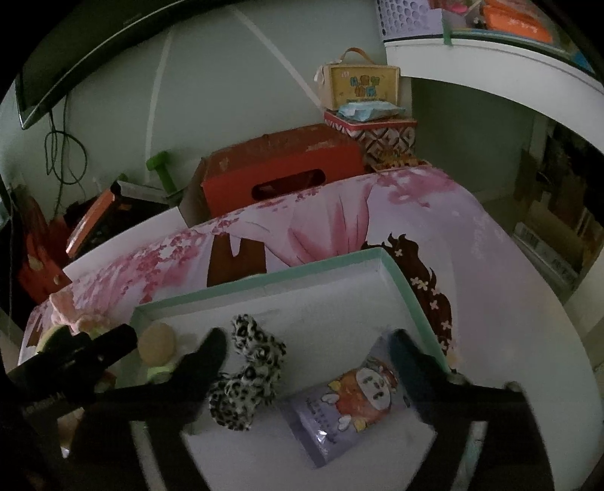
> Let me check the distance from the bed @ (491, 272) to the lilac snack packet @ (347, 404).
21.4 cm
> Give me the depth of the leopard-print scrunchie @ (245, 372).
14.0 cm
> How far away from the viewer does the bed @ (491, 272) sit?
20.2 cm
> farther from camera: the surface at (144, 307) or the surface at (267, 443)?
the surface at (144, 307)
